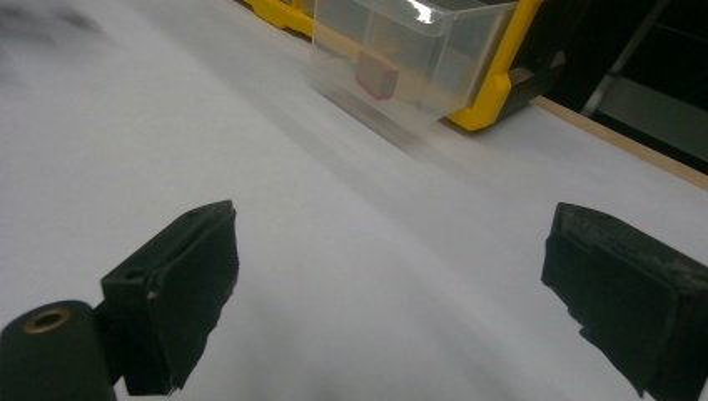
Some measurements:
Is it point (630, 251) or point (196, 166) that's farther from the camera?
Point (196, 166).
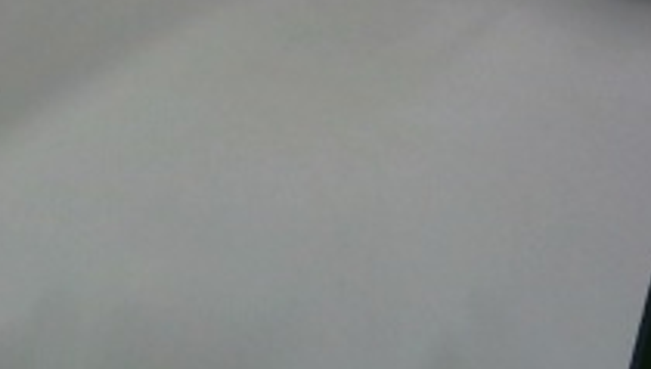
Is it point (187, 159) or point (581, 153) that's farther from the camera?
Point (581, 153).
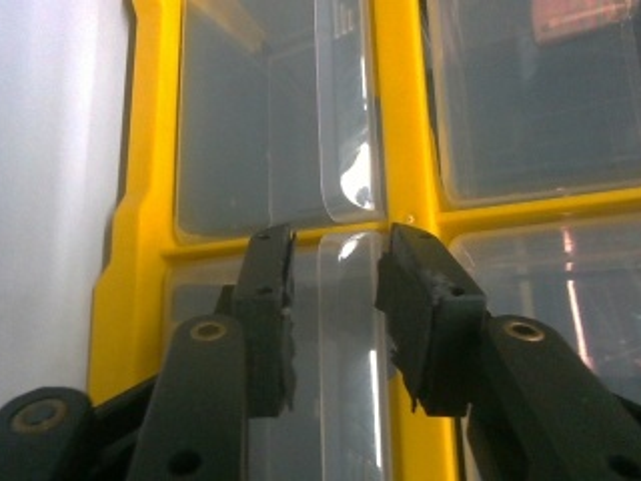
Is it point (173, 139) or point (381, 91) that's farther from the camera?
Point (173, 139).
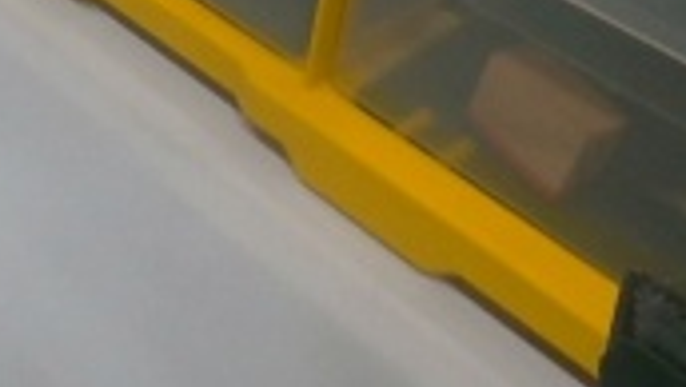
Is it point (45, 5) or point (532, 189) that's farther from the camera?
Point (45, 5).
